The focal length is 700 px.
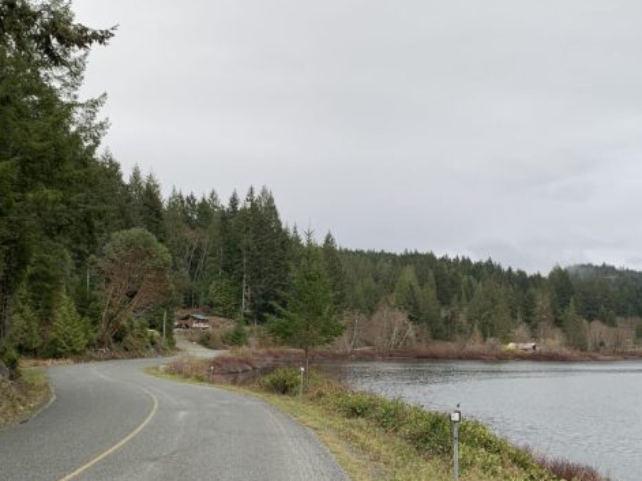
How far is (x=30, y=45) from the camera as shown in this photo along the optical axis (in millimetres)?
12354

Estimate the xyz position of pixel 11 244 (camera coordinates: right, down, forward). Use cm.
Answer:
(-1054, 14, 2320)

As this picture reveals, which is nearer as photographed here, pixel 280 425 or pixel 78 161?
pixel 280 425

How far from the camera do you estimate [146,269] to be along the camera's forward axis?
6927 centimetres

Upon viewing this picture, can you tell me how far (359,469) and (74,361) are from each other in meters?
45.1

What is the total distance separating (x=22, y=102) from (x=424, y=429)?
48.4 feet

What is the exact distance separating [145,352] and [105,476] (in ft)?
198

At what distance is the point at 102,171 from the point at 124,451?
17.4 m

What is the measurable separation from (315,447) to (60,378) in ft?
78.3

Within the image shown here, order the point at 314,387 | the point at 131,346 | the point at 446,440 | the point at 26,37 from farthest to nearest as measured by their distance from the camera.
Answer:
the point at 131,346
the point at 314,387
the point at 446,440
the point at 26,37

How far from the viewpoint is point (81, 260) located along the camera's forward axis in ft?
195

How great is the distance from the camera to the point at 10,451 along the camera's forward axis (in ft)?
40.2

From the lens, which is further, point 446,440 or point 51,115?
point 51,115

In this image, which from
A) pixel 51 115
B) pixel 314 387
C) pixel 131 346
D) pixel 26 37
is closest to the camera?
pixel 26 37

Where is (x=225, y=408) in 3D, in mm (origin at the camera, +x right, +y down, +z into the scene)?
(-3233, 5666, 23247)

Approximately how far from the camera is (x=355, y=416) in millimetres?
23650

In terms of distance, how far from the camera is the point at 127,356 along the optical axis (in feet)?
209

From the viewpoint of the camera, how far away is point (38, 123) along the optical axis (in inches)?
793

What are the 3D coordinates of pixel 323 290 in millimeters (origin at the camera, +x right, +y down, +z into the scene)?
(139, 3292, 45160)

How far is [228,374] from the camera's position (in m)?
53.0

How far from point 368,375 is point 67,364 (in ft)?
82.3

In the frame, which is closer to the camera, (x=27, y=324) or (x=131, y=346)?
(x=27, y=324)

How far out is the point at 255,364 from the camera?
2467 inches
